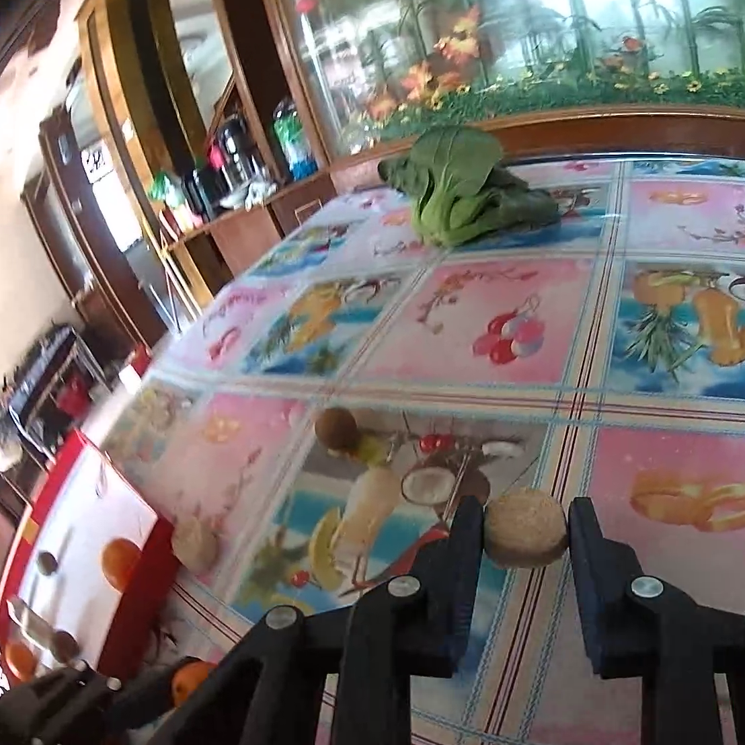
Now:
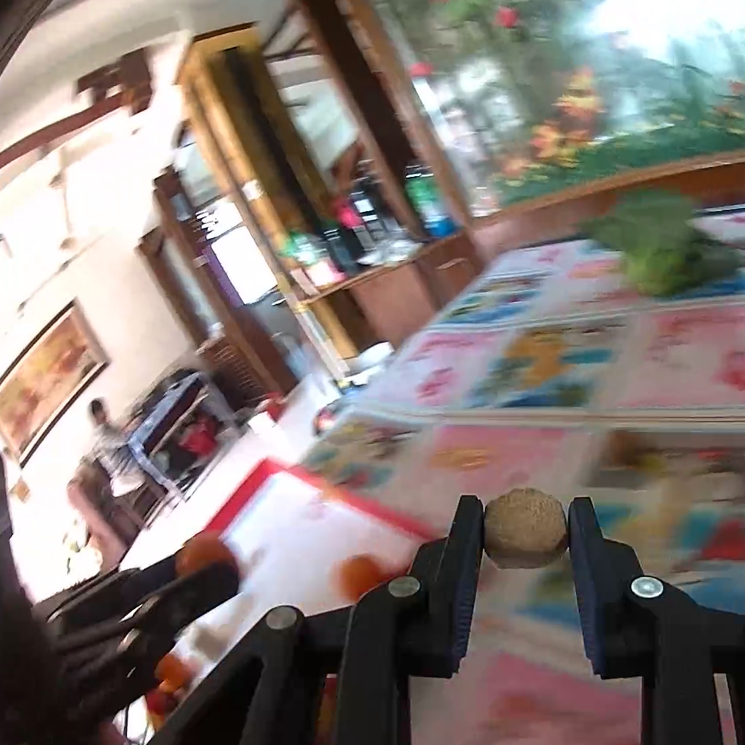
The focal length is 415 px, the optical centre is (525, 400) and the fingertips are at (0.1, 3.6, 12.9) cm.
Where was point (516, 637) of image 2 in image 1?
[230, 634]
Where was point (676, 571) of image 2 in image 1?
[357, 587]
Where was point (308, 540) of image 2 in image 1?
[97, 520]
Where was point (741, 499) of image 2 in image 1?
[448, 506]
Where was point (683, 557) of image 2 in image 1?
[370, 569]
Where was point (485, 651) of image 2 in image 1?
[205, 646]
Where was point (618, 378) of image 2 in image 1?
[373, 343]
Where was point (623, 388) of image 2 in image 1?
[373, 355]
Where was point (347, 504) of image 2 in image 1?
[125, 481]
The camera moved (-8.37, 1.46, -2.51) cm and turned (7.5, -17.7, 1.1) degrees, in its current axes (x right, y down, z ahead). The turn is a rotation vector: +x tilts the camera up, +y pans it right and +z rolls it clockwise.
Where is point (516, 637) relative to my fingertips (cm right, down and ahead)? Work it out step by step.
In image 1: (230, 634)
Lens distortion: too large to triangulate
Depth ≈ 17.0 cm
Right of the camera ≈ -0.4 cm
Down from the camera ≈ 11.0 cm
From the fingertips = (right, down, depth) - fingertips = (-0.4, 11.0, 17.0) - (0.1, 3.6, 12.9) = (-0.5, 7.4, 4.1) cm
Would the fingertips close on that exact spot? no
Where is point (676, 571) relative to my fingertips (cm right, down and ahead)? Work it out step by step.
In image 1: (357, 587)
Lens distortion: too large to triangulate
Depth ≈ 16.5 cm
Right of the camera ≈ 6.7 cm
Down from the camera ≈ 7.6 cm
From the fingertips = (right, down, depth) - fingertips = (6.7, 7.6, 16.5) - (0.1, 3.6, 12.9) = (6.6, 4.0, 3.6) cm
Would the fingertips close on that exact spot? no
